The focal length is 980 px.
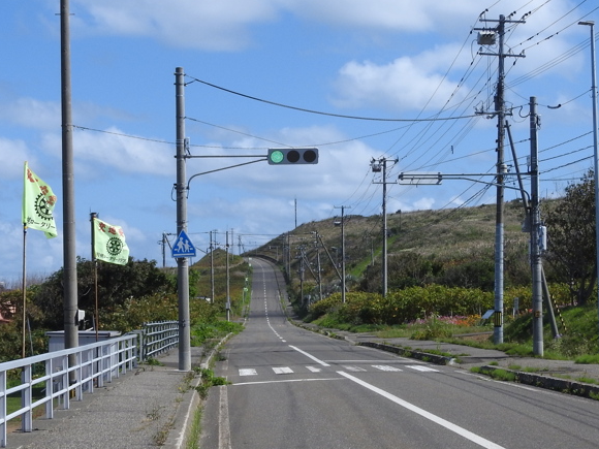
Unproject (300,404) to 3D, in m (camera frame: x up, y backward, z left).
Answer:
(-3.06, -16.81, -0.01)

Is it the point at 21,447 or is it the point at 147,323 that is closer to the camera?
the point at 21,447

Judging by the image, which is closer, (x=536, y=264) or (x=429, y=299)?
(x=536, y=264)

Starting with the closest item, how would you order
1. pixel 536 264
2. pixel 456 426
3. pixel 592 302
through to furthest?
pixel 456 426 < pixel 536 264 < pixel 592 302

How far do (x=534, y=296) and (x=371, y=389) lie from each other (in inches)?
483

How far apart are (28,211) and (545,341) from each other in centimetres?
2184

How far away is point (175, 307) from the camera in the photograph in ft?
159

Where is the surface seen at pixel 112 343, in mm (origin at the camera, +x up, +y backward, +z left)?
(-2386, -19920, 3762)

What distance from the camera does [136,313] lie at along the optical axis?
41.9 m

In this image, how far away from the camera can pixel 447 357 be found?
29220mm

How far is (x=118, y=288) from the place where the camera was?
61488 mm

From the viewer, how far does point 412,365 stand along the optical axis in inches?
1088

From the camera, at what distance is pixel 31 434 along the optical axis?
1190 cm

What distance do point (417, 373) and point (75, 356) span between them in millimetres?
10277

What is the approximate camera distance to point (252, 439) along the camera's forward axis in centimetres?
1259

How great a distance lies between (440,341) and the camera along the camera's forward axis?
1548 inches

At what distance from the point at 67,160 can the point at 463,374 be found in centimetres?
1117

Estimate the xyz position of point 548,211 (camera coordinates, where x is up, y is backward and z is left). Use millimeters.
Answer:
(596, -43739, -11148)

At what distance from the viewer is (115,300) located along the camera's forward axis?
6113 cm

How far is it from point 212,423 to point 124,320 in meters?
23.9

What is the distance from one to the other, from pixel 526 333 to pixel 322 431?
29.2 m

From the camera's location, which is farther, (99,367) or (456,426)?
(99,367)

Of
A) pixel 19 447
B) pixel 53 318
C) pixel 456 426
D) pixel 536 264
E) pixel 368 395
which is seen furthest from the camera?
pixel 53 318
